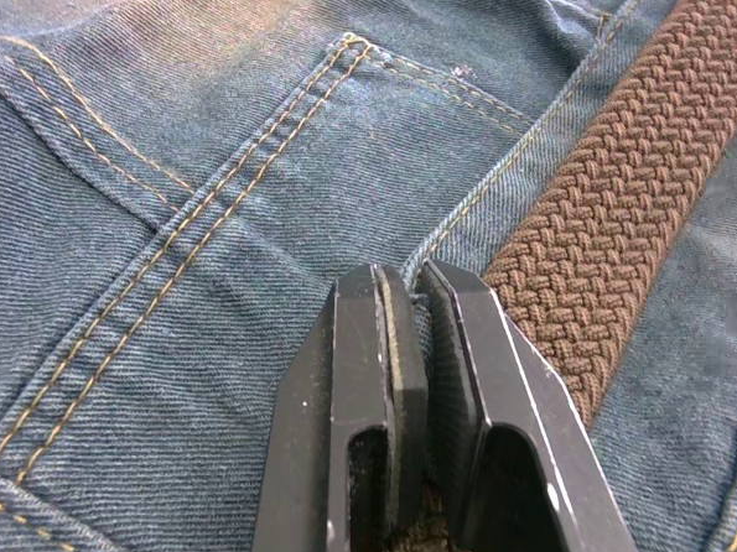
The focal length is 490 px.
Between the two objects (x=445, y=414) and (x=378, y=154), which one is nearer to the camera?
(x=445, y=414)

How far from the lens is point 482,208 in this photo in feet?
0.37

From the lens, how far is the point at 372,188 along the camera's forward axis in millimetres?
116

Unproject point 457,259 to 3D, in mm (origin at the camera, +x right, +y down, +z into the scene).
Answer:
(19, -4, 106)

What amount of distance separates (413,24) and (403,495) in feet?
0.42

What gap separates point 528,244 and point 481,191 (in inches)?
0.93

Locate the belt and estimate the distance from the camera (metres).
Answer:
[618,215], 0.103 metres

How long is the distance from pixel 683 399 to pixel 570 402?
0.05 m

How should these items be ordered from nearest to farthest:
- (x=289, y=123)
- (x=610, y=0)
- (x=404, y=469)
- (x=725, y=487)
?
(x=404, y=469)
(x=725, y=487)
(x=289, y=123)
(x=610, y=0)

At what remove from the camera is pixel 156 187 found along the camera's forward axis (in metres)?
0.10

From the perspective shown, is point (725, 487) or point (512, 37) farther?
point (512, 37)

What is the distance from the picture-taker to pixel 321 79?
12.8 cm

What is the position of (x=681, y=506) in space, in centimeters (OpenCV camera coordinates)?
(5.5, 4.0, 8.4)

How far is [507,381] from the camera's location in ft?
0.20

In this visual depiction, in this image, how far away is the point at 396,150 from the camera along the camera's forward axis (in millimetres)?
123

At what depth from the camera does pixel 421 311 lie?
8.2cm

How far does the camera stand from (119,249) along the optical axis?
0.10 m

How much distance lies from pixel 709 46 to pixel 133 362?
16.0cm
